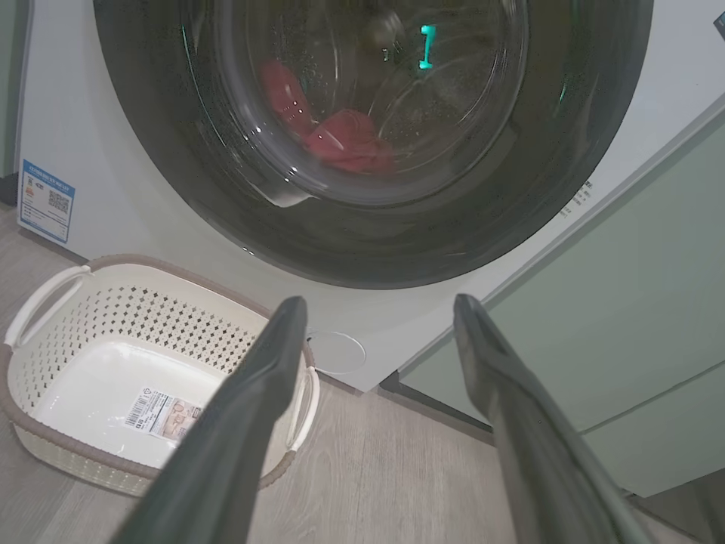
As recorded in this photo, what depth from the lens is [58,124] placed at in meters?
0.465

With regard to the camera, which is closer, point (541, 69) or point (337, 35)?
point (541, 69)

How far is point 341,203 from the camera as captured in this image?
0.484 meters

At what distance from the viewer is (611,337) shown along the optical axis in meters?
0.581

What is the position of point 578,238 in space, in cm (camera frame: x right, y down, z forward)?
(29.5, -4.7, 48.1)

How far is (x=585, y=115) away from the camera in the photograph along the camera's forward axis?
0.352 metres

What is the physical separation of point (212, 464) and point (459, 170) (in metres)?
0.434

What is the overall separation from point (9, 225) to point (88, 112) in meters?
0.301

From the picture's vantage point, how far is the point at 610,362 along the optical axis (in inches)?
24.34

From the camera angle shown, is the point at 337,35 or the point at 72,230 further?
the point at 72,230

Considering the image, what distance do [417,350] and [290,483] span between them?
290mm

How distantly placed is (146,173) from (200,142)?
0.381 ft

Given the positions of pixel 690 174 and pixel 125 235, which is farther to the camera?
pixel 125 235

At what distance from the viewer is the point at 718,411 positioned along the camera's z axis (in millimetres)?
677

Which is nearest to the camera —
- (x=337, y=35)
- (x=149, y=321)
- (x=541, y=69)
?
(x=541, y=69)

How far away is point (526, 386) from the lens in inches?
2.78

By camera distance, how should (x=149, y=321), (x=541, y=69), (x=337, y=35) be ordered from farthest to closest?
(x=149, y=321), (x=337, y=35), (x=541, y=69)

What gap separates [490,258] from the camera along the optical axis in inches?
17.30

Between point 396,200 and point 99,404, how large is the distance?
477mm

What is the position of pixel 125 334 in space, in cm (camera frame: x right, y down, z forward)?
(-35.0, 9.3, 56.3)

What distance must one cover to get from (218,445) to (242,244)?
43.7 cm

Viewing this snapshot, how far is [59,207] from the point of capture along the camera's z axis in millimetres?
542

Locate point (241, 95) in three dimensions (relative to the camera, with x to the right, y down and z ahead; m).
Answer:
(-0.139, -0.203, 0.440)
